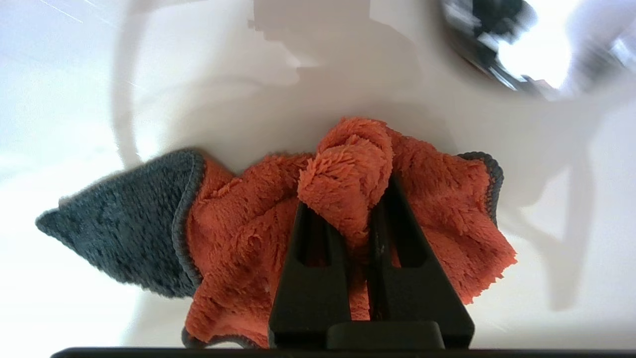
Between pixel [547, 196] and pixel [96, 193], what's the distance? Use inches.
Best guess: 7.6 inches.
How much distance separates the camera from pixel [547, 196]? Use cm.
Roughly 13.3 centimetres.
